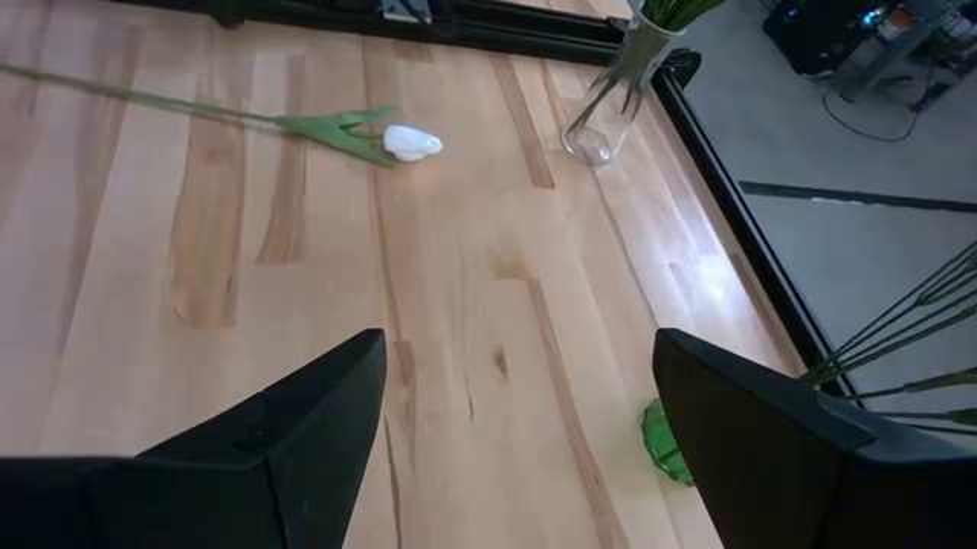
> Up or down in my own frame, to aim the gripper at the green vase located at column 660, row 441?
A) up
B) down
B
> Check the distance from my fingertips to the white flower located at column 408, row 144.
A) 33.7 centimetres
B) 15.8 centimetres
A
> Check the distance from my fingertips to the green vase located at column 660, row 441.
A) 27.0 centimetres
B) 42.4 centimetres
A
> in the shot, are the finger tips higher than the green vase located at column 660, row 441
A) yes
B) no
A
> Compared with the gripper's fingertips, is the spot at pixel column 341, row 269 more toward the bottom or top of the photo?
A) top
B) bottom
A
